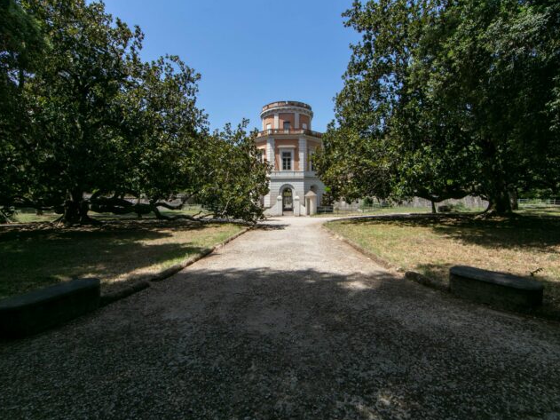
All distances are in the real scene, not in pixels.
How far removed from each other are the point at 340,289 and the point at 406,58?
47.9ft

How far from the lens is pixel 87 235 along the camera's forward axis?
1191 cm

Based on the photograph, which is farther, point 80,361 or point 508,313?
point 508,313

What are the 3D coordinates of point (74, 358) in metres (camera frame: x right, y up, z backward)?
(-2.18, -1.57, -2.91)

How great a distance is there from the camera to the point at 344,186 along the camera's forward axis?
16.9 meters

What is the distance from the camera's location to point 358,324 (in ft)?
11.7

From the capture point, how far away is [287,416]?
2033 millimetres

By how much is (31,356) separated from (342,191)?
53.4 ft

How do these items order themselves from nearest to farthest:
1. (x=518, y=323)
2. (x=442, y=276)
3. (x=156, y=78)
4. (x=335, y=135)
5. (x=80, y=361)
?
1. (x=80, y=361)
2. (x=518, y=323)
3. (x=442, y=276)
4. (x=156, y=78)
5. (x=335, y=135)

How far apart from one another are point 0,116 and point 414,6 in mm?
17764

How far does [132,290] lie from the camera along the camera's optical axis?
496 centimetres

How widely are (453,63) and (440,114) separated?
3.27m

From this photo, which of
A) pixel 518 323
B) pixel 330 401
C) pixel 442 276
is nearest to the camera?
pixel 330 401

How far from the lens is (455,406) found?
6.95 ft

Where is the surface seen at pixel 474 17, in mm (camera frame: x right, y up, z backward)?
(5549, 5493, -7674)

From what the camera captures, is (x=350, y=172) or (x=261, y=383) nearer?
(x=261, y=383)

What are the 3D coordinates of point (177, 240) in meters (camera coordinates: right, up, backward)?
(-4.07, -1.20, -10.81)

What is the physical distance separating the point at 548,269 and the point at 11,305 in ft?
29.7

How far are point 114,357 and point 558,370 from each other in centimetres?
446

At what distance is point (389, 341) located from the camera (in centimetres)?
312

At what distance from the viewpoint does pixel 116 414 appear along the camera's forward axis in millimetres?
2080

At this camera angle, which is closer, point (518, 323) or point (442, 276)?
point (518, 323)

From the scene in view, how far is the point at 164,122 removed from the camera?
16.3 metres
